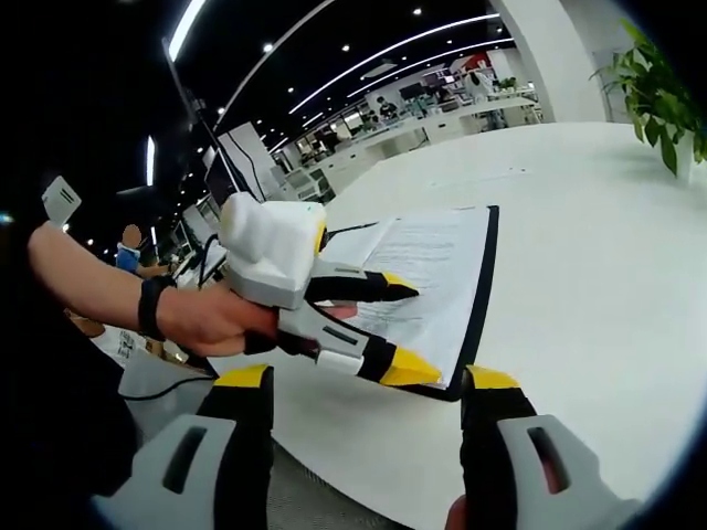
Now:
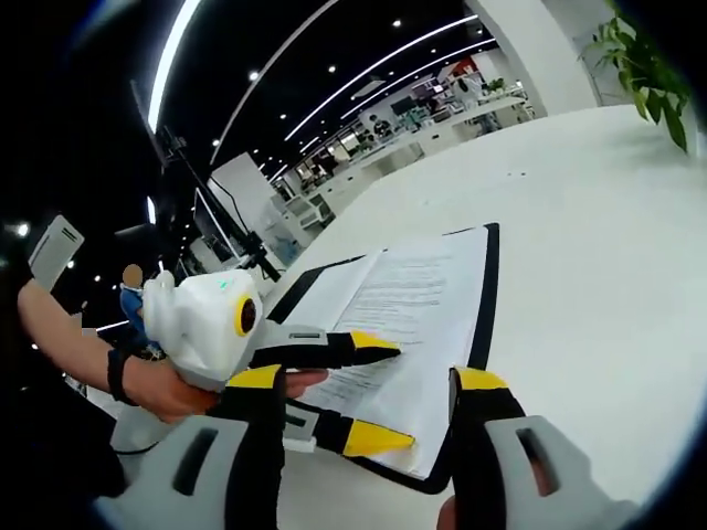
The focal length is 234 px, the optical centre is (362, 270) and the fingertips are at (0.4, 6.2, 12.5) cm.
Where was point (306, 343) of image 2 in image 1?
[350, 276]
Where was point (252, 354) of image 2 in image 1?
[310, 279]
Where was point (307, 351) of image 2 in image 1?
[350, 284]
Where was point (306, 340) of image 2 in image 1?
[349, 274]
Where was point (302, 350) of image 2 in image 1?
[346, 282]
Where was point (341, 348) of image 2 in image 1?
[375, 285]
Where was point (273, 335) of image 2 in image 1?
[322, 267]
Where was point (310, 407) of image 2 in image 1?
[360, 331]
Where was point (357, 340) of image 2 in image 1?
[388, 278]
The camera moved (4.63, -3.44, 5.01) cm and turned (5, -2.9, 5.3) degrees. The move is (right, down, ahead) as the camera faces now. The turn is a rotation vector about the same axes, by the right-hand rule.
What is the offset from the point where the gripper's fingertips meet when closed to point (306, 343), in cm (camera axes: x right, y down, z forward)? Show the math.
In image 1: (350, 276)
Lens distortion: small
Corrected for the turn = (350, 276) rotated by (-5, 2.9, -5.3) degrees = (363, 297)
Parallax in x = 363 - 306 = 57 px
Pixels from centre = 363 - 362 = 1 px
Depth = (focal length × move right - pixels from centre × move ahead) / parallax = (234 × 4.63 - 1 × 5.01) / 57 = (1083.42 - 5.01) / 57 = 1078.41 / 57 = 18.9 cm
Right of the camera ≈ -4.8 cm
Down from the camera ≈ 6.2 cm
Offset = (right, down, depth) - fingertips = (-4.8, 6.2, 18.9) - (0.4, 6.2, 12.5) = (-5.2, 0.0, 6.4) cm
Is that point where the fingertips would close? no
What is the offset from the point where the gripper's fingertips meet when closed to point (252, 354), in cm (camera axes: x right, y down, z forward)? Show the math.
In image 1: (310, 279)
Lens distortion: too large to triangulate
Depth ≈ 15.3 cm
Right of the camera ≈ -8.3 cm
Down from the camera ≈ 6.3 cm
Offset = (right, down, depth) - fingertips = (-8.3, 6.3, 15.3) - (0.4, 6.2, 12.5) = (-8.7, 0.1, 2.8) cm
Is that point where the fingertips would close? no
